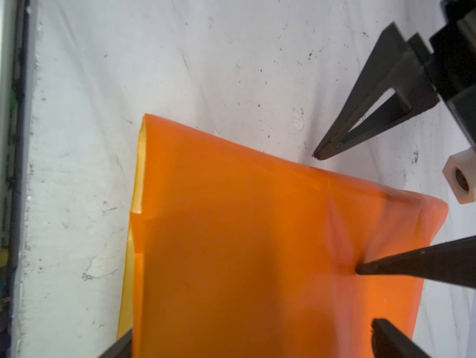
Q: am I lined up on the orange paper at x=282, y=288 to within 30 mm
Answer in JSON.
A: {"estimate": true}
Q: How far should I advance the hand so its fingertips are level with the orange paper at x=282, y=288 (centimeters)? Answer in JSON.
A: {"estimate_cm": 2.7}
